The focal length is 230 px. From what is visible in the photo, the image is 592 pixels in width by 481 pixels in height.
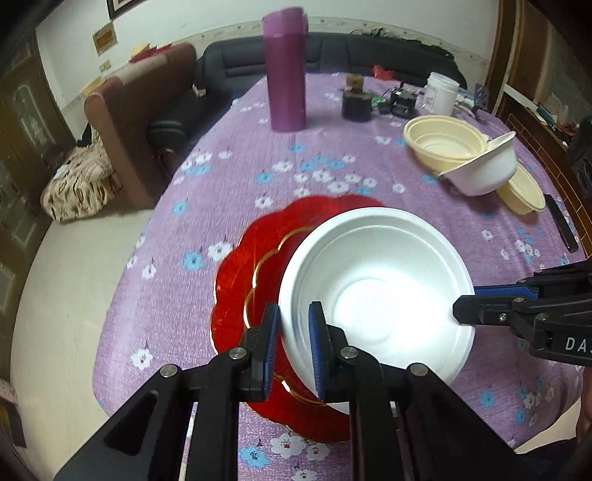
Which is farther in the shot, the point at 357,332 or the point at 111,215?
the point at 111,215

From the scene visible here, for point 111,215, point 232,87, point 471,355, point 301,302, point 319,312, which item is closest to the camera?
point 319,312

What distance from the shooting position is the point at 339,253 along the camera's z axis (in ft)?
0.503

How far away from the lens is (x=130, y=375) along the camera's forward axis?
15.3cm

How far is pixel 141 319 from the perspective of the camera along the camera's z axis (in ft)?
0.610

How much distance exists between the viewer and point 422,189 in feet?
0.918

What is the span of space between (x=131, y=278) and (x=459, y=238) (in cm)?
40.5

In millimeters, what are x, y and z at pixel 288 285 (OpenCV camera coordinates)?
(-4, 20, 125)

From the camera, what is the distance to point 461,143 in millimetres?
295

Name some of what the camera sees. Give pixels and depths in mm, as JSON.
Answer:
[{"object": "dark jar", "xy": [356, 102], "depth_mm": 351}, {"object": "red plate", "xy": [236, 281], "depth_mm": 177}, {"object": "white tub", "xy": [440, 93], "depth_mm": 373}, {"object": "cream bowl", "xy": [440, 143], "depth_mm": 321}, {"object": "purple tablecloth", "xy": [207, 207], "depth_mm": 264}, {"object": "tall purple flask", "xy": [285, 70], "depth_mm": 270}]

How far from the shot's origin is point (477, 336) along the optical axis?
0.169 meters

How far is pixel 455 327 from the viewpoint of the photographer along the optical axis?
12.1cm

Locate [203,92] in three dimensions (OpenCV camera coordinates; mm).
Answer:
(-612, -1045, 1160)

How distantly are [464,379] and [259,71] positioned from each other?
166.2cm

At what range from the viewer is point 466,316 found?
0.360ft

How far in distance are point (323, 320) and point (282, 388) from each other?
0.075 metres

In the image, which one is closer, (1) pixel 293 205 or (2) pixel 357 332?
(2) pixel 357 332

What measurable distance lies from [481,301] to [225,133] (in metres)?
0.430
